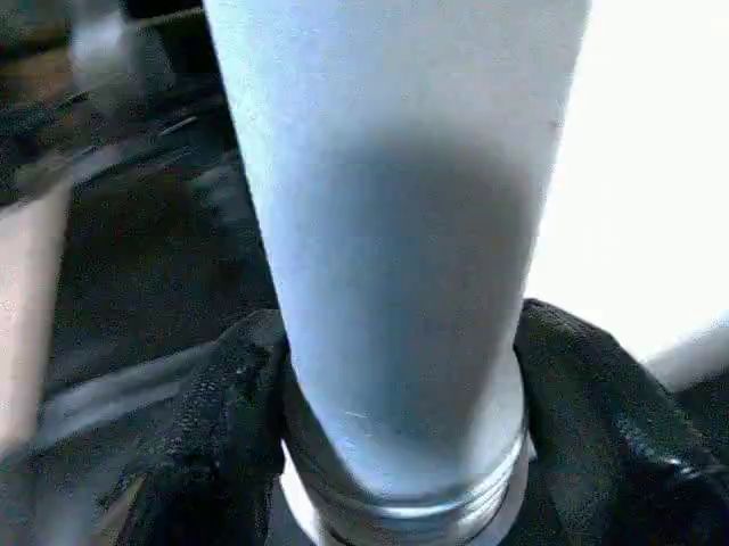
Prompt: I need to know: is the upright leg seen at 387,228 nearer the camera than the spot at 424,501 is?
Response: yes

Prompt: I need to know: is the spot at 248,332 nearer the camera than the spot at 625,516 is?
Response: no

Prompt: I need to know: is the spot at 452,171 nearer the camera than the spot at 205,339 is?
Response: yes

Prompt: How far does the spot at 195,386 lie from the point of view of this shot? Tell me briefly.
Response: Looking through the camera, the spot at 195,386 is about 71 mm away.

